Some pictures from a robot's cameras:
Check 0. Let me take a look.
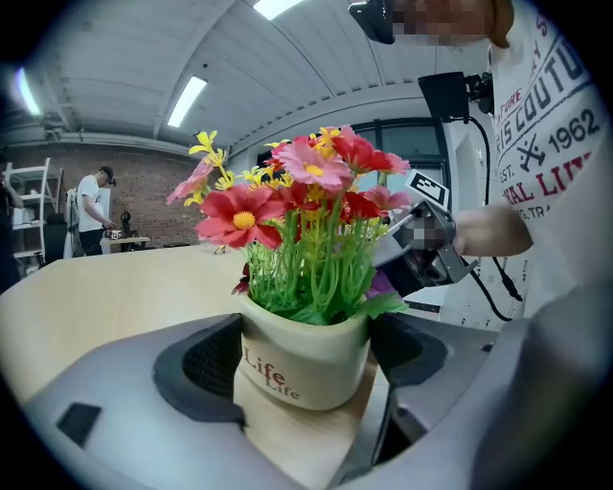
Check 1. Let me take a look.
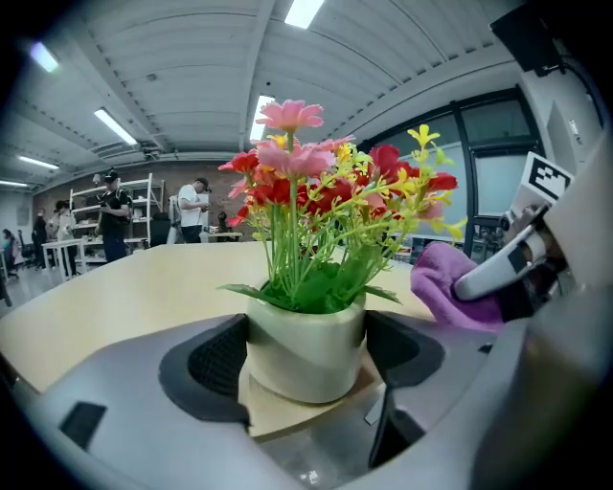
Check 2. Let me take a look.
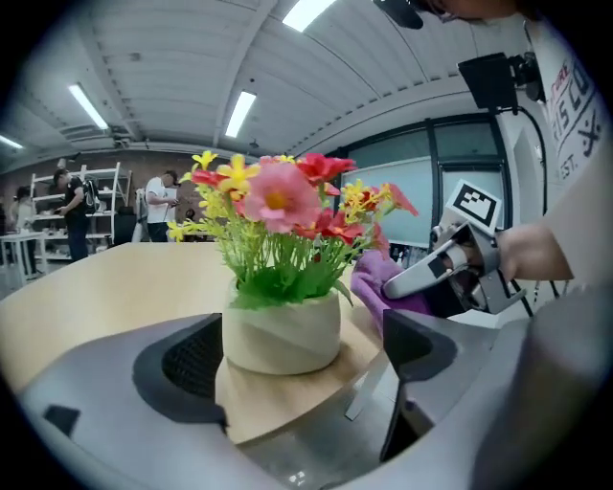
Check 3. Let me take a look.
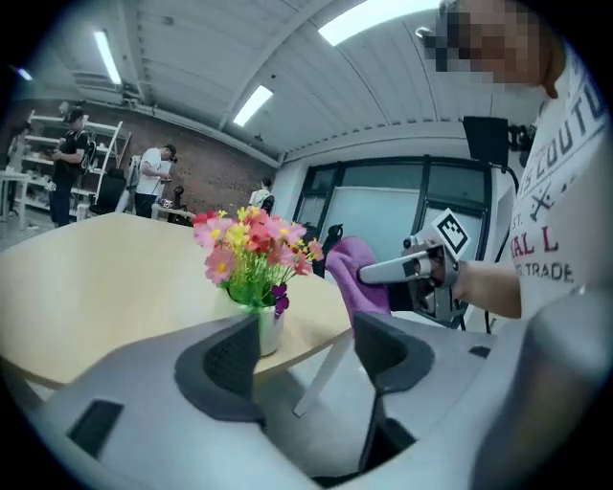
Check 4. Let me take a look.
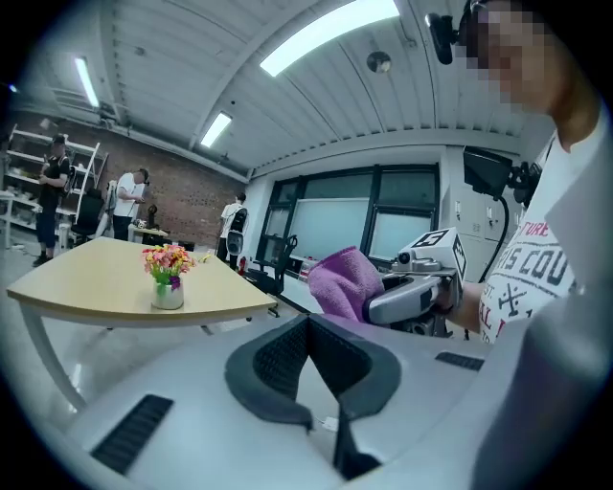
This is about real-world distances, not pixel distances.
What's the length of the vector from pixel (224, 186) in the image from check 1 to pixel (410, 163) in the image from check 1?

~4.0 metres

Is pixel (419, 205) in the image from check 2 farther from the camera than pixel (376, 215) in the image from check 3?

no

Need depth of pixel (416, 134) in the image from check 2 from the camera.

~1.5 metres

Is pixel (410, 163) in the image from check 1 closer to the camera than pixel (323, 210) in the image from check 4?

yes

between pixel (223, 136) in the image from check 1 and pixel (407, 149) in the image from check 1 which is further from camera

pixel (223, 136) in the image from check 1

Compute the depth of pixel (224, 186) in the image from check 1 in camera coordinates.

~3.3 metres

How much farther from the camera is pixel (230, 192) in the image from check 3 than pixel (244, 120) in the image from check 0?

1.3 metres

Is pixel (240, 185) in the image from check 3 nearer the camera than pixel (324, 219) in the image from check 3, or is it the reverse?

pixel (324, 219) in the image from check 3

